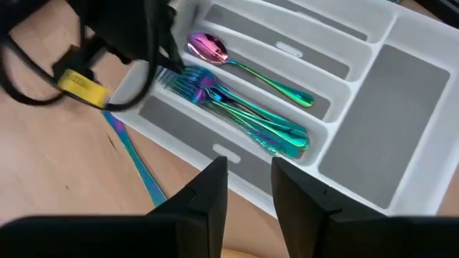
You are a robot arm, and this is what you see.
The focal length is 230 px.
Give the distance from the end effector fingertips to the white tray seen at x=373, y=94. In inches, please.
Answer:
approximately 11.4 in
